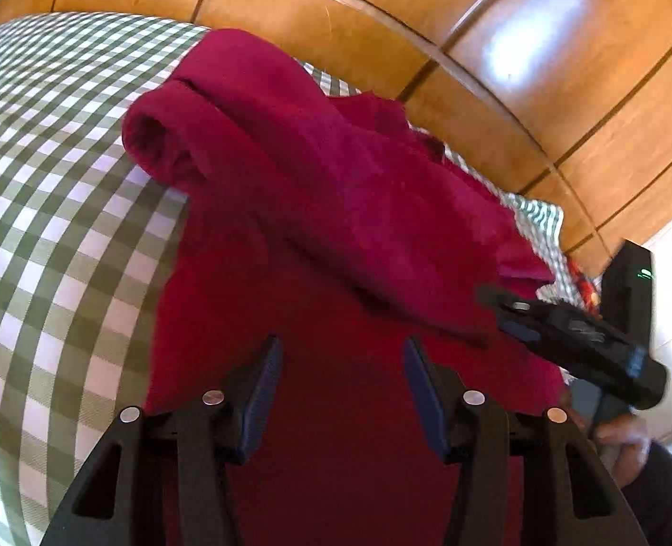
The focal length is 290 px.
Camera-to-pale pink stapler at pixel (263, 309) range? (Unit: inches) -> This photo doesn't show any pale pink stapler.
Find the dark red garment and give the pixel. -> (321, 167)
